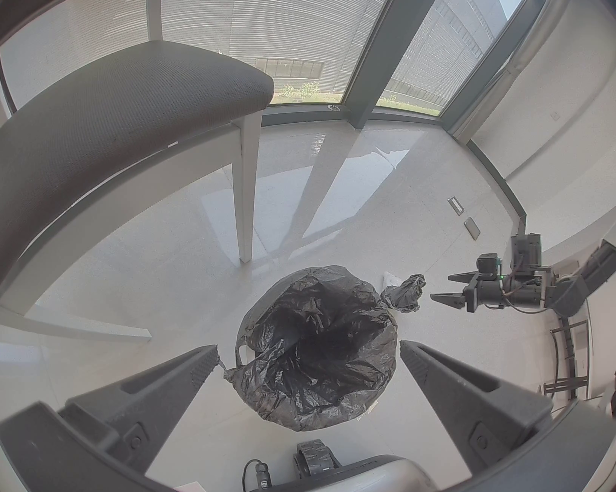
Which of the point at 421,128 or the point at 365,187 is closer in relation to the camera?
the point at 365,187

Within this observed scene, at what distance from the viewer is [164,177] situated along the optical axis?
5.78 inches

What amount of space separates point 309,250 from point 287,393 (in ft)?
1.34

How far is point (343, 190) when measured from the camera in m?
0.74

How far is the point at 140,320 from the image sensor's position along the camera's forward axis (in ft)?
1.20

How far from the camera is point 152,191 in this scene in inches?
5.69

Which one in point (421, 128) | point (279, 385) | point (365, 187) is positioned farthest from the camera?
point (421, 128)

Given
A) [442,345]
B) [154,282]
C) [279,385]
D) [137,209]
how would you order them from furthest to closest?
1. [442,345]
2. [154,282]
3. [279,385]
4. [137,209]

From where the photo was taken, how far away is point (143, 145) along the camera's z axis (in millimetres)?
97

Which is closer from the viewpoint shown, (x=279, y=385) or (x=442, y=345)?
(x=279, y=385)

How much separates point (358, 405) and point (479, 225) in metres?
1.35

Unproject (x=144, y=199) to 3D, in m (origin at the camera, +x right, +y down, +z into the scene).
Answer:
(-0.150, -0.044, 0.143)

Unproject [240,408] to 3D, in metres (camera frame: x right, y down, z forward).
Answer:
(-0.155, 0.376, 0.352)

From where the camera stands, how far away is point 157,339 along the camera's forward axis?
0.36 metres

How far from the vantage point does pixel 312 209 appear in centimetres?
65.8

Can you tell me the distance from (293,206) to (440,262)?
658mm

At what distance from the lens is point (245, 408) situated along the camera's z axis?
35.6 centimetres

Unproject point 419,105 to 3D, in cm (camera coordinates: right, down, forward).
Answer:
(97.0, -122.0, 133.8)

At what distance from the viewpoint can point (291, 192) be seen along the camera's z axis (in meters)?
0.66

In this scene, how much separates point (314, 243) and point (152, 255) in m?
0.47

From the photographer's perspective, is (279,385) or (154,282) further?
(154,282)

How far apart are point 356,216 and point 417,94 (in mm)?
1392

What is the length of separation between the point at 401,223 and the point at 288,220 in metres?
0.47
